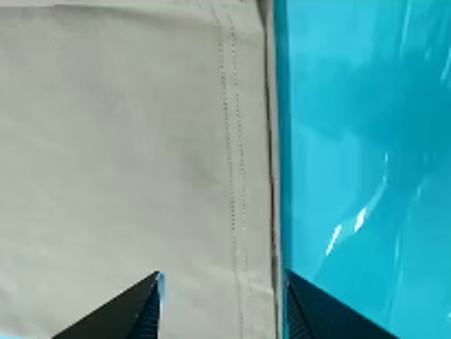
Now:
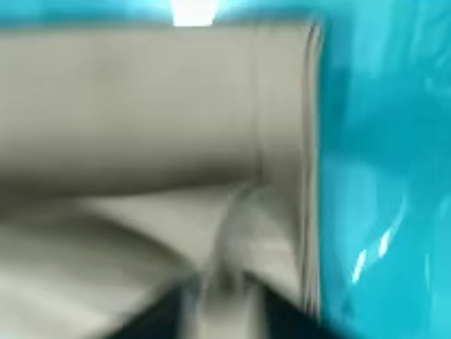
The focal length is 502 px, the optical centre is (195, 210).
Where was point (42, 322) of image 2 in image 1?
[2, 134]
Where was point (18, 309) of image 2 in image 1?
out of view
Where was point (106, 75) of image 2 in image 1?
out of view
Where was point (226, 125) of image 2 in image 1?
out of view
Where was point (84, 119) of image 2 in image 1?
out of view
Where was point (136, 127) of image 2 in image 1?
out of view
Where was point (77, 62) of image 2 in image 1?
out of view
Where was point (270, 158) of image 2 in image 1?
out of view
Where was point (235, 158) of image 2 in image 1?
out of view
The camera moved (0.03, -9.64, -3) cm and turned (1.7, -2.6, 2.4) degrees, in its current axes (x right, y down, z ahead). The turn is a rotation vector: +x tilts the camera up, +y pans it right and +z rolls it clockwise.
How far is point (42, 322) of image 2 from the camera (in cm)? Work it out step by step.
Same point in image 1: (2, 134)
Lens distortion: small
With the camera's turn undone = (2, 134) rotated by (-1.7, 2.6, -2.4) degrees = (26, 158)
Disparity in y = 158 - 322 = -164 px
Pixels from centre = 158 - 210 = -52 px
Depth = (focal length * move down - pixels from centre * move ahead) / disparity = (502 * (-9.64) - (-52) * (-3)) / (-164) = (-4839.28 - 156) / (-164) = -4995.28 / (-164) = 30.5 cm
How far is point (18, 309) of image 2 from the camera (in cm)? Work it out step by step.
Same point in image 1: out of view, so can't triangulate
Estimated depth: about 30.4 cm
